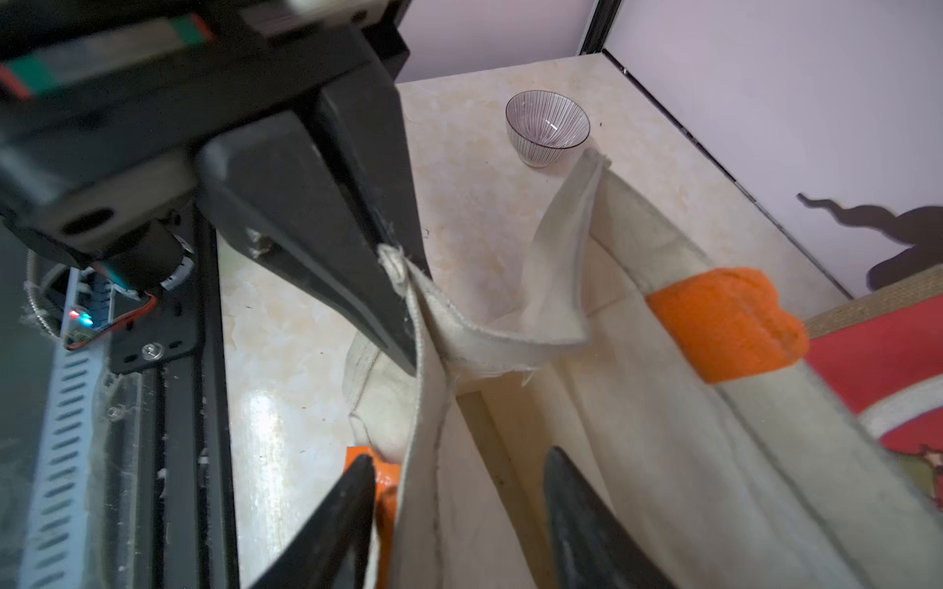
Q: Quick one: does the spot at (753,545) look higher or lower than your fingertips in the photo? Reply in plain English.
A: The spot at (753,545) is lower in the photo.
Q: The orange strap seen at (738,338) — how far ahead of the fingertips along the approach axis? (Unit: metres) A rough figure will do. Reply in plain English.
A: The orange strap seen at (738,338) lies ahead of the gripper tips, along the gripper axis, by 0.04 m.
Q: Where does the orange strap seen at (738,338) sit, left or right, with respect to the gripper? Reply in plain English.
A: Compared with the jaws, the orange strap seen at (738,338) is off to the right.
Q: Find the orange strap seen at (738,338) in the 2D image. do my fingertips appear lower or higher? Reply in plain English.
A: In the 2D image, the fingertips appear lower than the orange strap seen at (738,338).
